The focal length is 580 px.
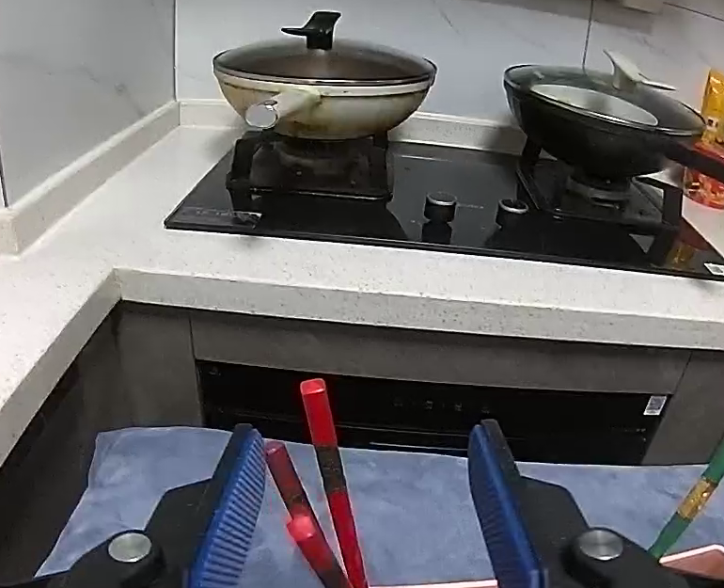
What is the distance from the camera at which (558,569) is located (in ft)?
0.241

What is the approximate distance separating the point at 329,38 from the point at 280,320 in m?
0.396

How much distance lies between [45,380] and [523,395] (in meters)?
0.514

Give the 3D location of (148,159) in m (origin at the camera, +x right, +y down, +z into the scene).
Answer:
(-0.354, -0.221, 0.893)

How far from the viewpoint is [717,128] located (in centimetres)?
98.0

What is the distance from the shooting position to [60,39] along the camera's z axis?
0.614m

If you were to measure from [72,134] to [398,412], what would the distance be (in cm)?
56.5

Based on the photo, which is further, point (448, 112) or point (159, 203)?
point (448, 112)

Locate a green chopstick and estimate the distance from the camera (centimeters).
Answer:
(700, 496), 20.0 centimeters

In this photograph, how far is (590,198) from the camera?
2.662 ft

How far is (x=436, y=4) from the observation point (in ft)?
3.138

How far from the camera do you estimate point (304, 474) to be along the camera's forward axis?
0.439m

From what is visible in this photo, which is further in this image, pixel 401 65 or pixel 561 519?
pixel 401 65

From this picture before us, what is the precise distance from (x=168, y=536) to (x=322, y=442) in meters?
0.087

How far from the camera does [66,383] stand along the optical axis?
0.499 m

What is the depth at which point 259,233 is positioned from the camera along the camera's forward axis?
67.1 centimetres

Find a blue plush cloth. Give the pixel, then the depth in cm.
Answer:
(409, 501), 41.9 cm

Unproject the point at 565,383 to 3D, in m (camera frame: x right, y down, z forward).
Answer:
(0.238, 0.105, 0.643)

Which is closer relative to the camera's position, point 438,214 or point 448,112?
point 438,214
